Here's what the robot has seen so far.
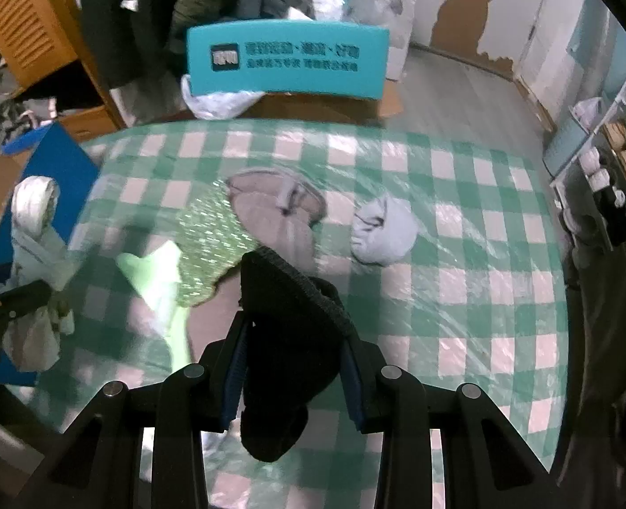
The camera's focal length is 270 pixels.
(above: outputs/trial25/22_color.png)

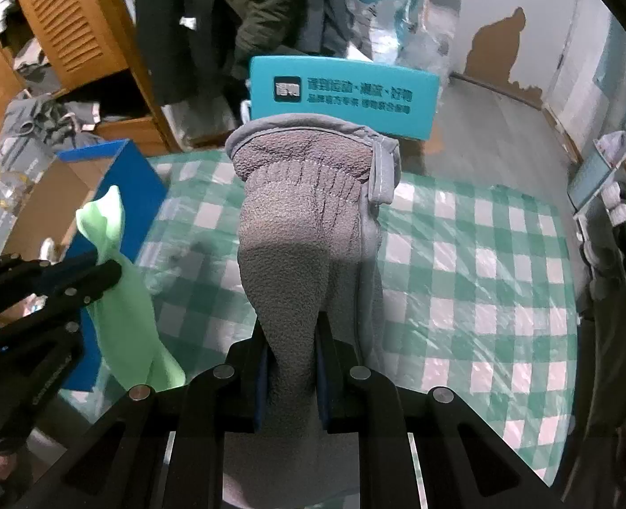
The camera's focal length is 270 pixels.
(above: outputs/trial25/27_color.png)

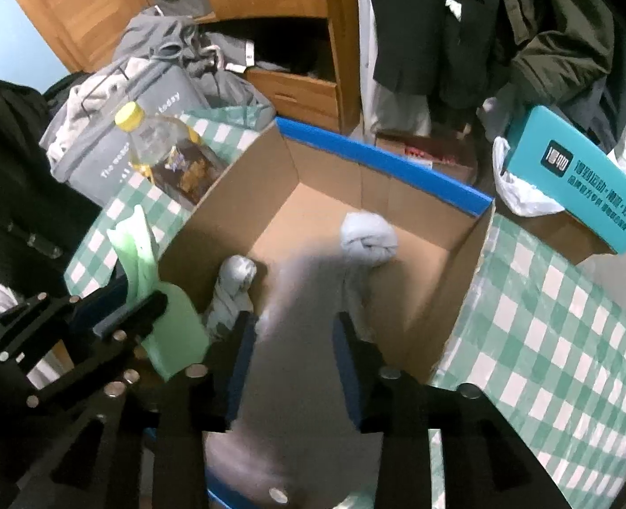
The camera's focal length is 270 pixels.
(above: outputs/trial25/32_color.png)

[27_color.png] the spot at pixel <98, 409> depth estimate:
215 mm.
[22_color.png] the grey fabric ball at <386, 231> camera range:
224 mm.
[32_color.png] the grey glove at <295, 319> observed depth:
289 mm.
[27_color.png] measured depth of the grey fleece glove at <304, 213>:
107 mm.
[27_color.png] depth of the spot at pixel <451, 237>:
316 mm.
